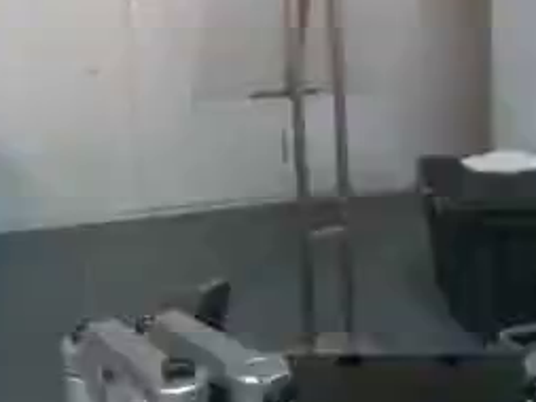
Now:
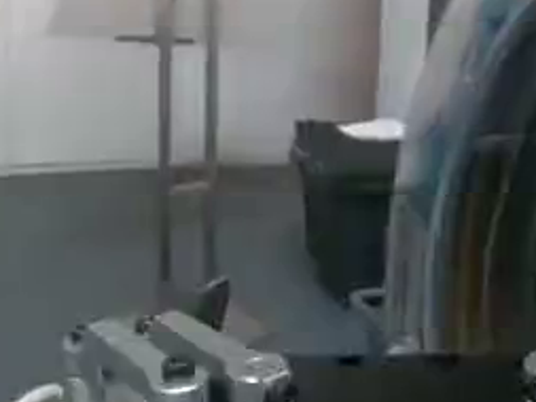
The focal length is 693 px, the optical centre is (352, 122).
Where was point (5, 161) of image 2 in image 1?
[139, 206]
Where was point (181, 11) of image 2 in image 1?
[309, 65]
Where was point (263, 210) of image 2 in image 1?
[385, 241]
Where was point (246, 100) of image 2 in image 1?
[358, 132]
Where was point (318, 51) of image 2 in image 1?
[425, 79]
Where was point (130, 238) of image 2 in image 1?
[263, 276]
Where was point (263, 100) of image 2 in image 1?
[375, 131]
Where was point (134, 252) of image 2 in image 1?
[269, 291]
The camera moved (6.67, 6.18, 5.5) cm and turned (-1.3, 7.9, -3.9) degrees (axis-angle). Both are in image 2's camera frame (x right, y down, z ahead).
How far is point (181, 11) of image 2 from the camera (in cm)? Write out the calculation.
Same point in image 1: (309, 65)
Lens distortion: small
Without the rotation = (309, 65) rotated by (1.3, -7.9, 3.9) degrees = (216, 42)
Disparity in x = 216 - 181 = 35 px
Pixels from centre = 216 - 352 = -136 px
Depth = (focal length × move right - pixels from centre × move ahead) / disparity = (693 × 6.67 - (-136) × 5.5) / 35 = (4622.31 - (-748)) / 35 = 5370.31 / 35 = 153.4 cm
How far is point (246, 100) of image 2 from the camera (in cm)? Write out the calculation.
Same point in image 1: (358, 132)
Lens distortion: small
Without the rotation = (358, 132) rotated by (1.3, -7.9, 3.9) degrees = (262, 113)
Disparity in x = 262 - 246 = 16 px
Pixels from centre = 262 - 352 = -90 px
Depth = (focal length × move right - pixels from centre × move ahead) / disparity = (693 × 6.67 - (-90) × 5.5) / 16 = (4622.31 - (-495)) / 16 = 5117.31 / 16 = 319.8 cm
